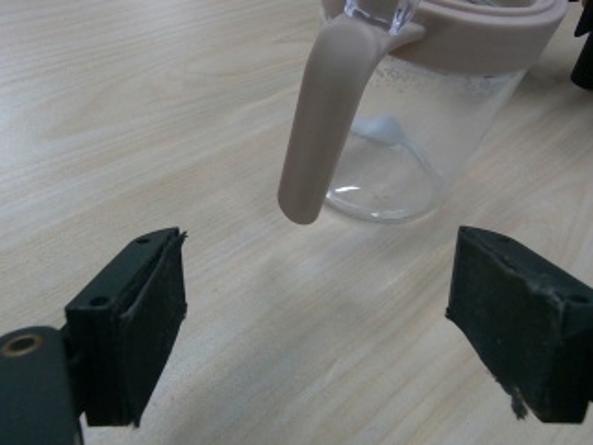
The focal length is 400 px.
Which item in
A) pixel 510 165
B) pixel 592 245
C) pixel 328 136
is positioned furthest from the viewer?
pixel 510 165

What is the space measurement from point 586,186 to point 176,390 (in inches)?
9.17

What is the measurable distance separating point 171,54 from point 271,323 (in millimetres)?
186

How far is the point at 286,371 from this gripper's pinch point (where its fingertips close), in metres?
0.05

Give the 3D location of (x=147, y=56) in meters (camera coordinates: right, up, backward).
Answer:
(-0.091, 0.101, -0.242)

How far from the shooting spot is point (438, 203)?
0.19 metres

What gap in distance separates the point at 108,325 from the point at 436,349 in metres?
0.12

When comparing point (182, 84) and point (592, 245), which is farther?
point (182, 84)

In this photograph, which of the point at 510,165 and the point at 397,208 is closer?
the point at 397,208

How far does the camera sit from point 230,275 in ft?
0.51

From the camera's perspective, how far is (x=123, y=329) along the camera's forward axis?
0.06 metres

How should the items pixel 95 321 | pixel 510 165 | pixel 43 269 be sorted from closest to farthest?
pixel 95 321 → pixel 43 269 → pixel 510 165

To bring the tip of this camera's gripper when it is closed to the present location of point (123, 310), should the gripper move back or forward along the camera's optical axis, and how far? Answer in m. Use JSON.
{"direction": "back", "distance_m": 0.048}

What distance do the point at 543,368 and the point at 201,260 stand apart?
119 millimetres

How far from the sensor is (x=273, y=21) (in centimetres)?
29.6

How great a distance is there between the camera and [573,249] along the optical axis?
19.2 cm

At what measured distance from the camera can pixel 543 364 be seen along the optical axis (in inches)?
2.78

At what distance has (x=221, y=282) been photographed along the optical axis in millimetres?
153

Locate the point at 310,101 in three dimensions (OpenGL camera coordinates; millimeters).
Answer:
(4, 35, -115)

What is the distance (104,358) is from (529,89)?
31.6 cm

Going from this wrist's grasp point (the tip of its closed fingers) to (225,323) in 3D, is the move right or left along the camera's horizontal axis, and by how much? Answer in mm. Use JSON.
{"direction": "left", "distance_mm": 32}

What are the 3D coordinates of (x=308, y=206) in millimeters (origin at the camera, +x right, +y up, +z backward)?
(4, 5, -140)

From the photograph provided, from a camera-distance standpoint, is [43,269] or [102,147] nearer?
[43,269]

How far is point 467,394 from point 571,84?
0.27m

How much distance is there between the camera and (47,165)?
17.6 cm

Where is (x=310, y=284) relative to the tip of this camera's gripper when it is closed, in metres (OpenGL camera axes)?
(-0.002, -0.017, -0.045)

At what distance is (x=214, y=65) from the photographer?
0.25 meters
